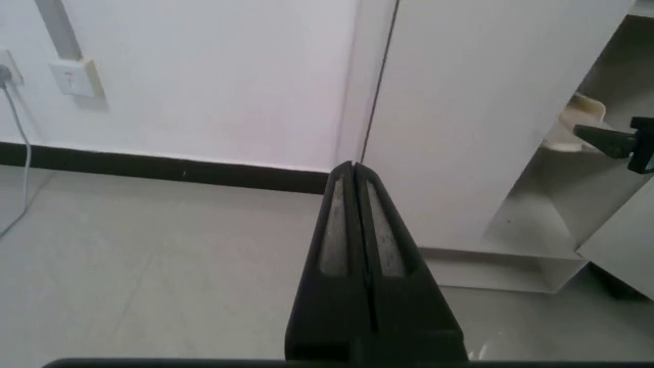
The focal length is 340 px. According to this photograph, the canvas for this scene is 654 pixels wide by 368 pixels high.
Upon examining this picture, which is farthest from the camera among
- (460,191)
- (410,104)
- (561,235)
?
(561,235)

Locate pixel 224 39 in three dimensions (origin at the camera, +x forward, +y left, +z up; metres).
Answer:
(0.590, 0.178, 0.260)

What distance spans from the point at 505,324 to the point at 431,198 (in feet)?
1.151

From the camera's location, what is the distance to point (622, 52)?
1.837ft

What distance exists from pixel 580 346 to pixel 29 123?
1.190m

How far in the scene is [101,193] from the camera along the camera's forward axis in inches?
28.59

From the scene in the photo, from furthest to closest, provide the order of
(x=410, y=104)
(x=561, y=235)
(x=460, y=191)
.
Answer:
1. (x=561, y=235)
2. (x=460, y=191)
3. (x=410, y=104)

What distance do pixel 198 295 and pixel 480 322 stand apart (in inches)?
21.17

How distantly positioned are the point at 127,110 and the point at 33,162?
0.273 metres

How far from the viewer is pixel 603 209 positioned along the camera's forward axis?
1.811 feet

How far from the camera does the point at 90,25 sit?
576mm

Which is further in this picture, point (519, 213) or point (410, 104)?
point (519, 213)

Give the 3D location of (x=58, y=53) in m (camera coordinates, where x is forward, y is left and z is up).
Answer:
(0.589, 0.470, 0.235)

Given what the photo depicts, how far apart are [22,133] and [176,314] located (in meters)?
0.514

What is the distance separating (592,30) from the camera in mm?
351

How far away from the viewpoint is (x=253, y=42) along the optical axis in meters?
0.593

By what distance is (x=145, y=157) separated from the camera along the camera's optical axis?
2.387 feet

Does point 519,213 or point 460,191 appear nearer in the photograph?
point 460,191

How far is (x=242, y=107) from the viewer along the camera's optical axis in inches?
26.30

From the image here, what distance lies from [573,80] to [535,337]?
0.507m

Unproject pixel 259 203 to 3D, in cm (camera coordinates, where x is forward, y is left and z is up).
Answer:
(76.0, 15.0, -3.8)

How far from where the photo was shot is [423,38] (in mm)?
355

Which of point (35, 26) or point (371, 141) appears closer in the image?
point (371, 141)
